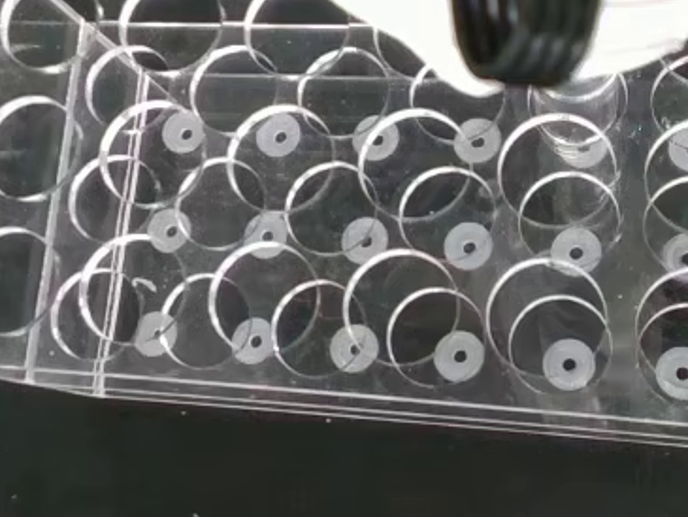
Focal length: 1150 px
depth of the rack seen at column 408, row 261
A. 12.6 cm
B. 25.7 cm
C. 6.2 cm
B
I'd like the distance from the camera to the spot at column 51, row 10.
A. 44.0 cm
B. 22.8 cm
B
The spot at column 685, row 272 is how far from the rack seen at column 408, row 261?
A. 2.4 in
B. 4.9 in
A
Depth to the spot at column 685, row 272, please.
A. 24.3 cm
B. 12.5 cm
A
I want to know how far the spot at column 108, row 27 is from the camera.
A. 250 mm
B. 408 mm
A
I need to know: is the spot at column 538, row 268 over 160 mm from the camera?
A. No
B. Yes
B
